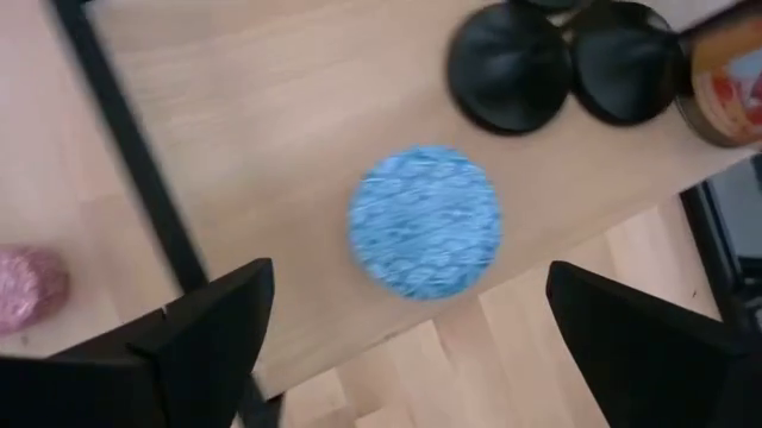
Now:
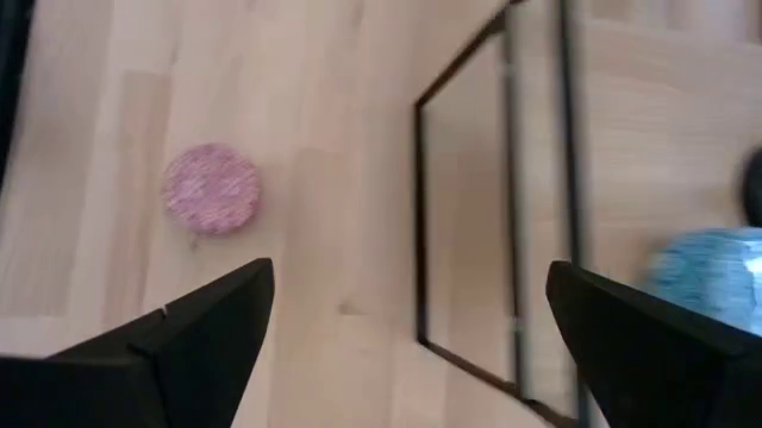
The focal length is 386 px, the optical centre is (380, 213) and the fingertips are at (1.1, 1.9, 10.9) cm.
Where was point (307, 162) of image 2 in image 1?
[95, 216]
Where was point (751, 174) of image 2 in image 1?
[452, 56]
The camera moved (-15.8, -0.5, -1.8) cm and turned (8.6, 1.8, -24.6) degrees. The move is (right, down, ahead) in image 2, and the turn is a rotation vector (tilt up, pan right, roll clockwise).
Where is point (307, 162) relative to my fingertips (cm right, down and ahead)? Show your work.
Same point in image 1: (95, 216)
Lens distortion: small
Without the rotation = (95, 216) rotated by (-8.6, -1.8, 24.6) degrees = (92, 150)
Parallax in x = 92 - 307 = -215 px
Pixels from centre = 92 - 380 = -288 px
Depth = (focal length × move right - pixels from centre × move ahead) / parallax = (386 × (-15.8) - (-288) × (-1.8)) / (-215) = (-6098.8 - 518.4) / (-215) = -6617.2 / (-215) = 30.8 cm
Right of the camera = (x - centre x) × depth / focal length = (307 - 380) × 30.8 / 386 = -5.8 cm
Down from the camera = (y - centre y) × depth / focal length = (162 - 213) × 30.8 / 386 = -4.1 cm
From the fingertips = (right, down, depth) - fingertips = (-5.8, -4.1, 30.8) - (1.1, 1.9, 10.9) = (-6.9, -6.0, 19.9) cm
Would closing now pinch that exact spot? no
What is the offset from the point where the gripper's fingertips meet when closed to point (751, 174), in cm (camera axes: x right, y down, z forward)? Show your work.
Same point in image 1: (452, 56)
Lens distortion: small
Without the rotation = (452, 56) rotated by (-8.6, -1.8, 24.6) degrees = (481, 158)
Parallax in x = 481 - 751 = -270 px
Pixels from centre = 481 - 380 = 101 px
Depth = (focal length × move right - pixels from centre × move ahead) / parallax = (386 × (-15.8) - 101 × (-1.8)) / (-270) = (-6098.8 - (-181.8)) / (-270) = -5917 / (-270) = 21.9 cm
Right of the camera ≈ 21.3 cm
Down from the camera ≈ -2.3 cm
From the fingertips = (right, down, depth) - fingertips = (21.3, -2.3, 21.9) - (1.1, 1.9, 10.9) = (20.2, -4.2, 11.0) cm
Would closing now pinch that exact spot? no
